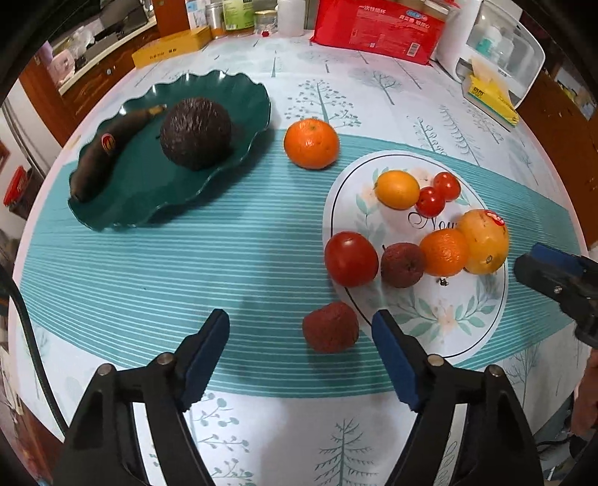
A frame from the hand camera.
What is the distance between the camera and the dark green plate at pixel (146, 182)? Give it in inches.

About 6.8in from the camera.

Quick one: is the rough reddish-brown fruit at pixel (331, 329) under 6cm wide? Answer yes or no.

Yes

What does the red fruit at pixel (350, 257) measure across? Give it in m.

Looks like 0.033m.

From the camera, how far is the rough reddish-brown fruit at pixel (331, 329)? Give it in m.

Depth: 0.117m.

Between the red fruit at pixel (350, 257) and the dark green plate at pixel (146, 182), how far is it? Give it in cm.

Estimated: 18.7cm.

